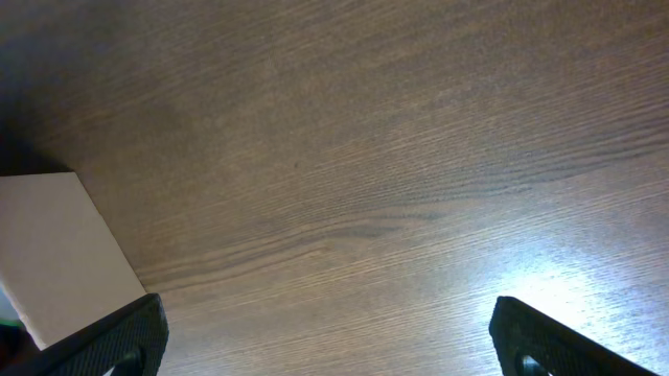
Answer this for the image: the surface at (141, 332) closer to the camera than the surface at (121, 248)? (yes/no)

Yes.

What's the z-distance of the surface at (339, 253) from the camera?

It's roughly 297 mm from the lens.

Quick one: depth of the surface at (228, 134)?

Its depth is about 297 mm.

